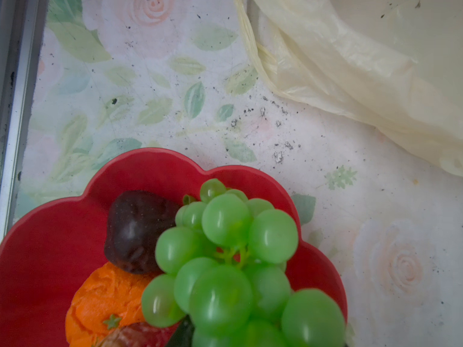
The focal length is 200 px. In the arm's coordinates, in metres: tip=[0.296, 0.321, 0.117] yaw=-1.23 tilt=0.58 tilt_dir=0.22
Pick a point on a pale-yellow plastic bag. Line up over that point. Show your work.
Pale-yellow plastic bag: pixel (435, 70)
Where the gripper would land: (244, 259)
Gap right in the picture: about 0.219 m
Gap up in the picture: about 0.193 m
Picture right, in the arm's axes = (cos(yaw), sin(yaw)) = (cos(-1.23), sin(-1.23)) = (0.334, -0.942)
Picture up, in the arm's axes = (-sin(yaw), cos(yaw)) = (0.942, 0.334)
Move = gap right * picture right + gap up * picture up = 0.219 * (0.334, -0.942) + 0.193 * (0.942, 0.334) = (0.255, -0.142) m
Goal = tip + move = (0.296, 0.321) + (0.255, -0.142) = (0.551, 0.179) m
Distance to move = sqrt(0.255^2 + (-0.142)^2) = 0.292 m
Lined up to begin with (within 0.02 m)? 0.292 >= 0.02, so no
